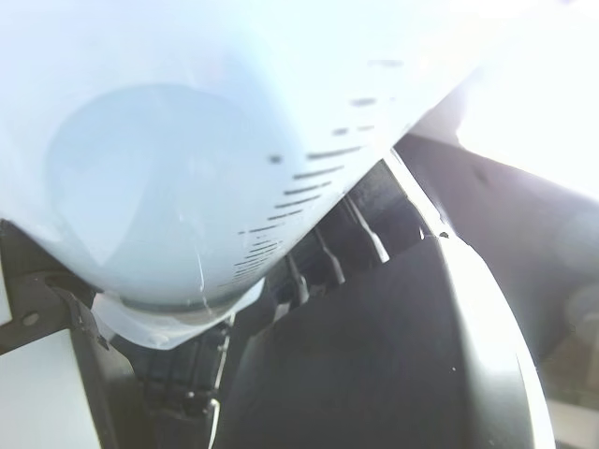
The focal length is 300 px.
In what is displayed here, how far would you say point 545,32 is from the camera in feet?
1.03

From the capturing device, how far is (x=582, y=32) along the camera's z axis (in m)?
0.30
